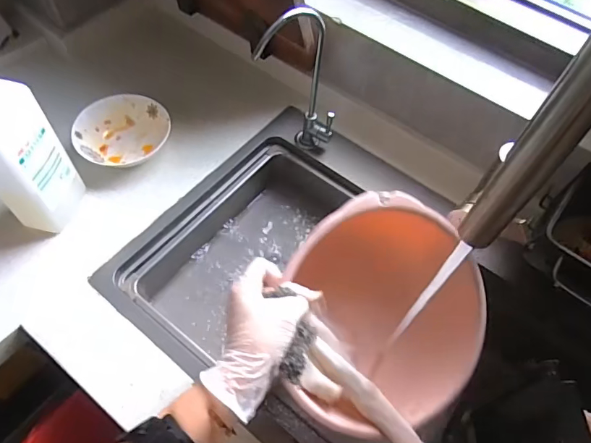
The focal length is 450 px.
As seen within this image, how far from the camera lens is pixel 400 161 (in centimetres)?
71.0

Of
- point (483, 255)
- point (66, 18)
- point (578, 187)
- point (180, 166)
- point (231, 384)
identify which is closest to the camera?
point (231, 384)

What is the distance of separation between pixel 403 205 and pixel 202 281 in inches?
13.73

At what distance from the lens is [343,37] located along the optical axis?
2.195 ft

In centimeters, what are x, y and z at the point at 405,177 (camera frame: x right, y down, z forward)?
(17.4, -6.9, 71.0)

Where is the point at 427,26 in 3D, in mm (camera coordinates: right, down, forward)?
(192, -282, 658)

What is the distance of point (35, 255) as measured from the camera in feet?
1.97

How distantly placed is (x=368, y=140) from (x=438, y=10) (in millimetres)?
205

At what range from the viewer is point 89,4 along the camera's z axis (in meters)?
0.81

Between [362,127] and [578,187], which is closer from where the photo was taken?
[578,187]

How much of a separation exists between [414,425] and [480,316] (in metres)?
0.14

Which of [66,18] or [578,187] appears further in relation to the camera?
[66,18]

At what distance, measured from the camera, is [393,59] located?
0.66 meters

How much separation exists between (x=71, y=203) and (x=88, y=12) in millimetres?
398

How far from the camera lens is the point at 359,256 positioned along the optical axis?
662 millimetres

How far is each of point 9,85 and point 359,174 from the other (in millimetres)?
486

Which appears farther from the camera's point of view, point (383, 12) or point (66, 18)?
point (66, 18)

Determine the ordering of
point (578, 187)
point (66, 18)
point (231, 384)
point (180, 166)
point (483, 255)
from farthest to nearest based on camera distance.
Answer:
point (66, 18) > point (180, 166) > point (483, 255) > point (578, 187) > point (231, 384)

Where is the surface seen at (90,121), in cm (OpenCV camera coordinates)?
(-32.5, -15.9, 71.2)

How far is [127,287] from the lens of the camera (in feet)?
1.99

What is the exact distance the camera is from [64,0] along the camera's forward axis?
76.9 centimetres

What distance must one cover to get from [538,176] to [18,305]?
0.59m

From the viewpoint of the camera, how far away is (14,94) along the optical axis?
501mm
